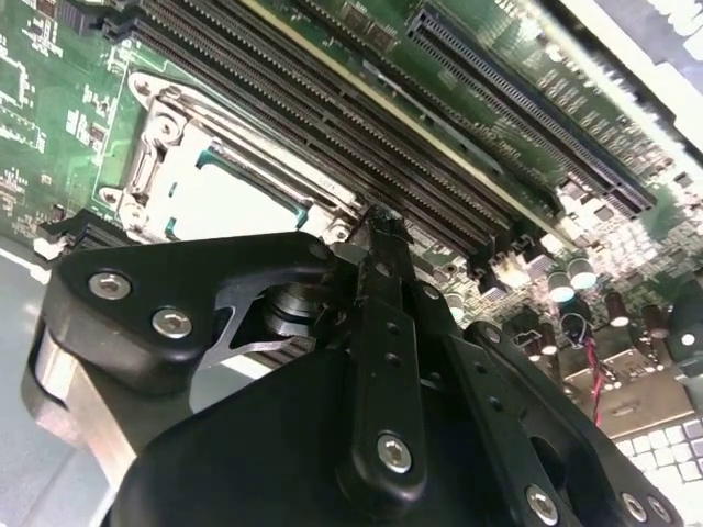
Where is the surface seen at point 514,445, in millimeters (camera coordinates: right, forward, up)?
(28, 73, -31)

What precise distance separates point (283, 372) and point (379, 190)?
0.291ft

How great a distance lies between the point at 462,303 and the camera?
17.7 centimetres

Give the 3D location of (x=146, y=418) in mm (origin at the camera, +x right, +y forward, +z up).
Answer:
(-31, 65, -24)

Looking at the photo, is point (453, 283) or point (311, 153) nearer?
point (311, 153)

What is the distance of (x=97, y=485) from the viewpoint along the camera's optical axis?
174 mm

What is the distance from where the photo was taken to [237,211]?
0.159m

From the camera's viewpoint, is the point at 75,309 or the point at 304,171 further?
the point at 304,171

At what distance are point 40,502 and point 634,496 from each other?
193 millimetres

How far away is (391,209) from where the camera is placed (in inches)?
6.23

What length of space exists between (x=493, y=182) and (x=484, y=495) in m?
0.096

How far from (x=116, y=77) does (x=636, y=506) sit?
17.5cm

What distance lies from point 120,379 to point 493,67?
0.108m

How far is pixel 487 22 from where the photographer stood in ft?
0.366

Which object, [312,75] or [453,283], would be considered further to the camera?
[453,283]

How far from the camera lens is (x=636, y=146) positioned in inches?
4.96

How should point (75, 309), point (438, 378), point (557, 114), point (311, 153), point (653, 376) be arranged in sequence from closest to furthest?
point (75, 309) < point (438, 378) < point (557, 114) < point (311, 153) < point (653, 376)

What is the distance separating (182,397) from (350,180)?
0.098 meters

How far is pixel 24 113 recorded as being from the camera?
0.510ft

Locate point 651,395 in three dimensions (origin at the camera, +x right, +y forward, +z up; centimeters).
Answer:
(11.4, 16.2, -5.1)

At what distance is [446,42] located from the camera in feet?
0.352

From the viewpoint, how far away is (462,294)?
0.179m

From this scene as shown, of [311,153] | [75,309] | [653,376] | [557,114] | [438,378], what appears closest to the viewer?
[75,309]
